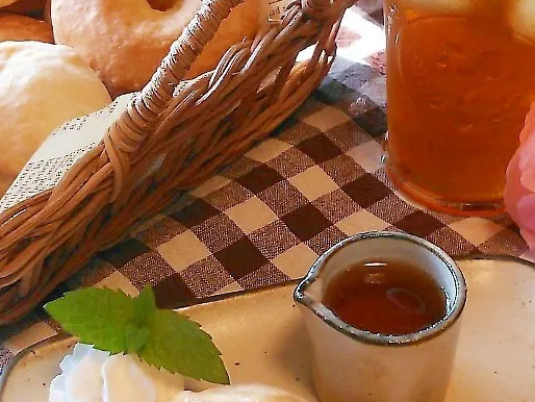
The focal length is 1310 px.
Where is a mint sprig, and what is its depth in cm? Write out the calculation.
Pixel: (139, 330)
Opposite edges: (52, 301), (223, 363)
Size in pixels = sqrt((223 - 52)^2 + (363 - 301)^2) = 182 px
Physical size ≈ 5.3 cm
Distance = focal length * physical size / size in pixels = 1310 * 5.3 / 182 = 38.1 cm
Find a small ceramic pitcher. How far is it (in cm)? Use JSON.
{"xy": [371, 356], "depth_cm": 36.2}
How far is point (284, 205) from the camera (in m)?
0.470
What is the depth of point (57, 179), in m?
0.388
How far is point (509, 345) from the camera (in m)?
0.406
